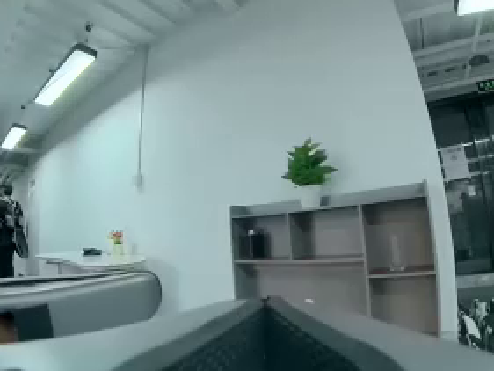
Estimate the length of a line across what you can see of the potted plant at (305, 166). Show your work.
Real size: about 21.5 cm
Edge pixels: (293, 147), (320, 191)
Size in pixels = sqrt((320 - 293)^2 + (191 - 147)^2) = 52 px
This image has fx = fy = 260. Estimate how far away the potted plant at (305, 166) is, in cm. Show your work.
Depth = focal length * real size / size in pixels = 260 * 21.5 / 52 = 107.5 cm
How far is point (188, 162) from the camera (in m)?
1.638
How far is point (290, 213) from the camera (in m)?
1.105
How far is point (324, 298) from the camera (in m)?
1.098
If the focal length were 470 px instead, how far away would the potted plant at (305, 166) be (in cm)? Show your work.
Depth = focal length * real size / size in pixels = 470 * 21.5 / 52 = 194.3 cm
